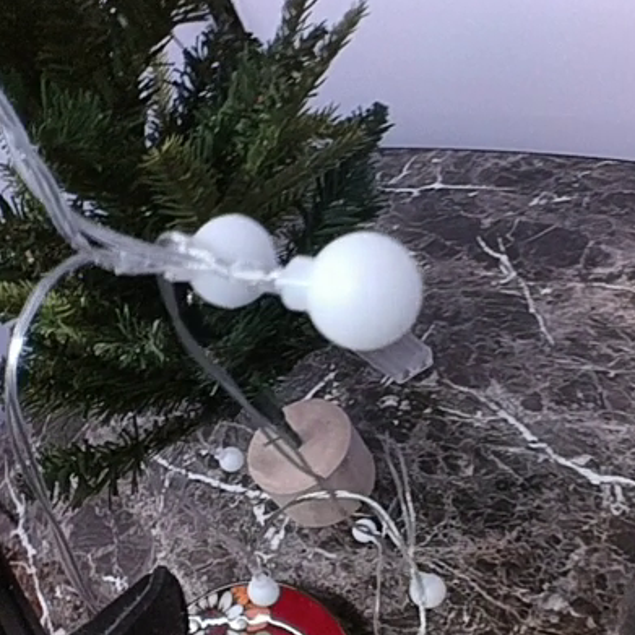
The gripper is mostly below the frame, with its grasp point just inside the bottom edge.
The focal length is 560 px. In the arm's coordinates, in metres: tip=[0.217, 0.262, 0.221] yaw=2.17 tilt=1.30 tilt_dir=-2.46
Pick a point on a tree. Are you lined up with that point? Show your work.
Tree: pixel (176, 164)
Where the gripper would land if it went straight down: below the picture
Error right in the picture ≈ -0.059 m
Error up in the picture ≈ 0.120 m
Picture right, in the arm's axes = (cos(yaw), sin(yaw)) = (cos(2.17), sin(2.17)) = (-0.564, 0.826)
Picture up, in the arm's axes = (-sin(yaw), cos(yaw)) = (-0.826, -0.564)
Move = error right × picture right + error up × picture up = -0.059 × (-0.564, 0.826) + 0.120 × (-0.826, -0.564) = (-0.066, -0.116) m
New position = tip + move = (0.217, 0.262) + (-0.066, -0.116) = (0.151, 0.146) m
Distance to move = √((-0.066)² + (-0.116)²) = 0.133 m
Lined up (within 0.02 m)? 0.133 ≥ 0.02, so no
